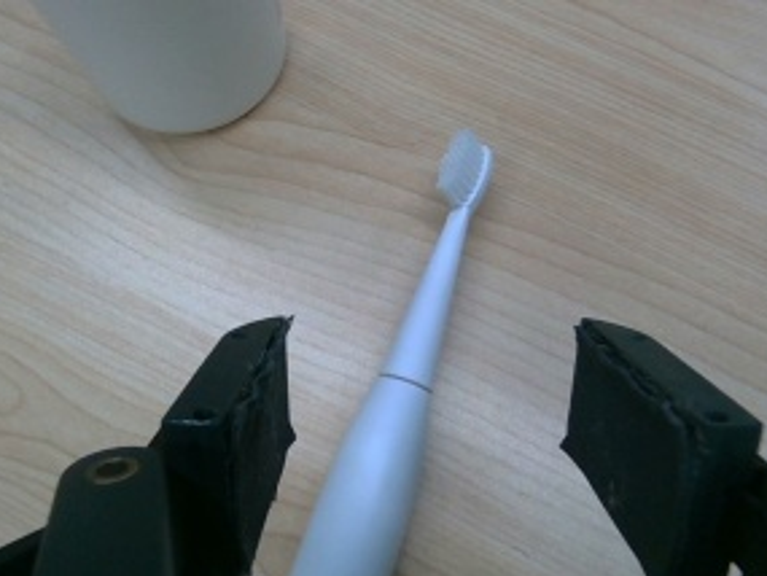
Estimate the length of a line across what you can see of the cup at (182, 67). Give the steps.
True size ≈ 6.2 cm
Opposite edges: (82, 67), (281, 67)
Size in pixels = 281 - 82 = 199 px
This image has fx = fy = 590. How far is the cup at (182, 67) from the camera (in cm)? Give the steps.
Distance = focal length * true size / size in pixels = 590 * 6.2 / 199 = 18.4 cm
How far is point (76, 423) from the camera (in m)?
0.174
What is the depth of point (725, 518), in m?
0.072
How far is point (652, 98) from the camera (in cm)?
20.3
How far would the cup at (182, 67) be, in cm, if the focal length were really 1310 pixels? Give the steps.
Distance = focal length * true size / size in pixels = 1310 * 6.2 / 199 = 40.8 cm
